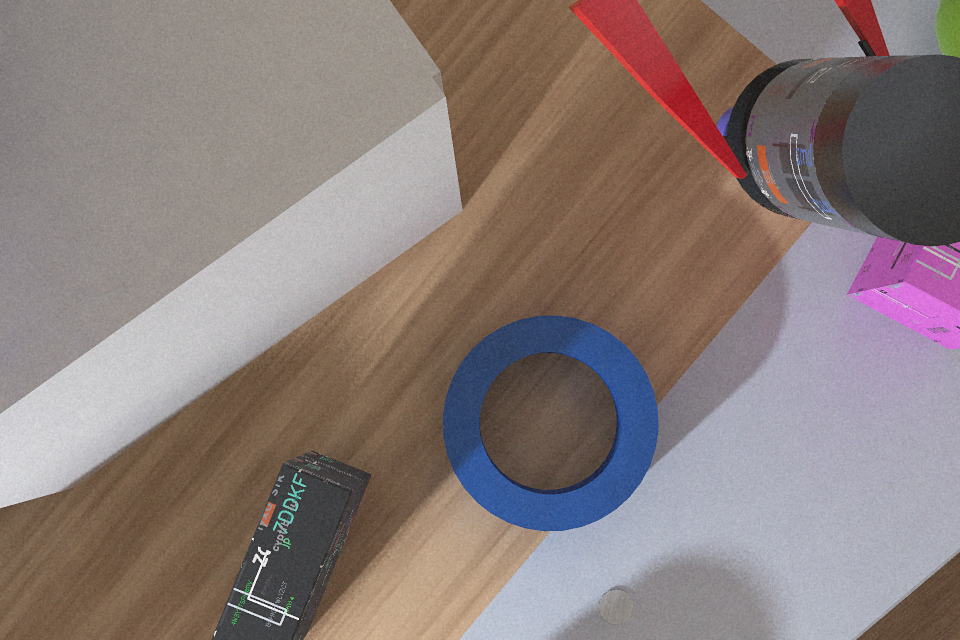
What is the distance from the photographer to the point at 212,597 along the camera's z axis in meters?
1.259

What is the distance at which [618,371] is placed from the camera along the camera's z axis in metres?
1.213

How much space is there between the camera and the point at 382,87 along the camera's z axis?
743mm

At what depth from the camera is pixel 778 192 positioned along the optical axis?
3.337 feet

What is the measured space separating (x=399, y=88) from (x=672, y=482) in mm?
559

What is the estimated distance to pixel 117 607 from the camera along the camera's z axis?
1.259 m

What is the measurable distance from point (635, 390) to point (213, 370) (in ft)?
0.745

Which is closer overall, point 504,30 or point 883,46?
point 883,46

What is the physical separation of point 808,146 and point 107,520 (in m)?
0.501

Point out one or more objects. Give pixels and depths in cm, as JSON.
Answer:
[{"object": "box", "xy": [293, 550], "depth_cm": 107.6}]

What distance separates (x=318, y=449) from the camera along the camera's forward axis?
1261 mm

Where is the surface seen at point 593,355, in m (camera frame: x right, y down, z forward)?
(0.061, 0.019, 1.214)

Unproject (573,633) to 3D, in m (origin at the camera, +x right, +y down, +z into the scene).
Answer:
(0.052, 0.173, 1.258)

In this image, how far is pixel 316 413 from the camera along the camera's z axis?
1.261m

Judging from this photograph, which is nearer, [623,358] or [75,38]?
[75,38]

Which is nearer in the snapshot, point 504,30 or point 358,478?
point 358,478

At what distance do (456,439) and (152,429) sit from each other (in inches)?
6.70

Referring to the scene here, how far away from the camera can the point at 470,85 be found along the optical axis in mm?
1265
